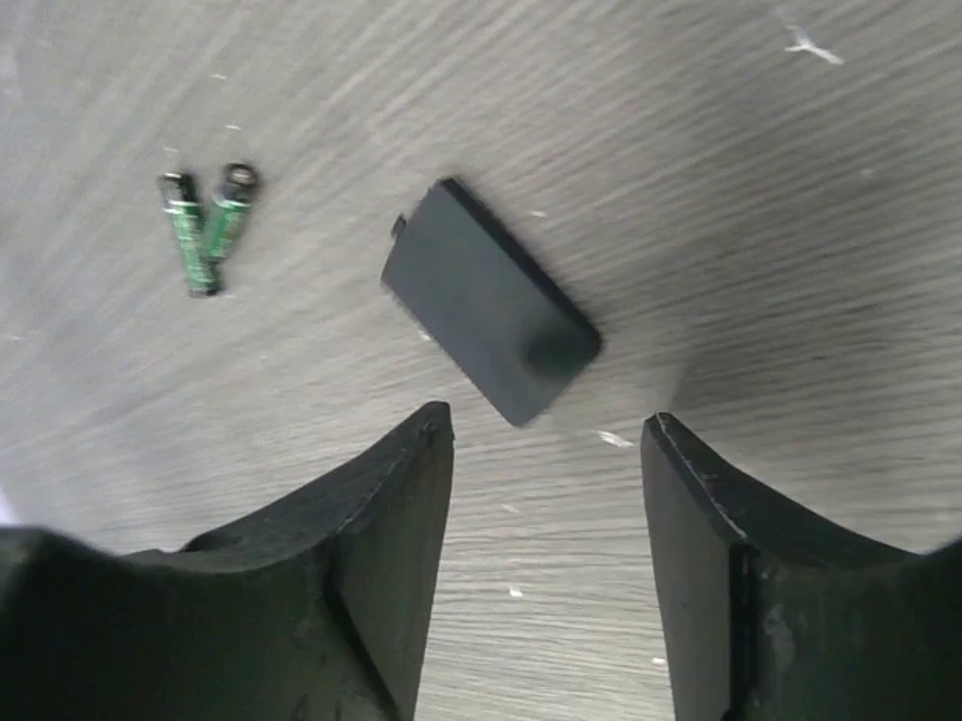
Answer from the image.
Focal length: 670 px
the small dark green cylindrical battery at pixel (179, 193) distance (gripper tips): 166 millimeters
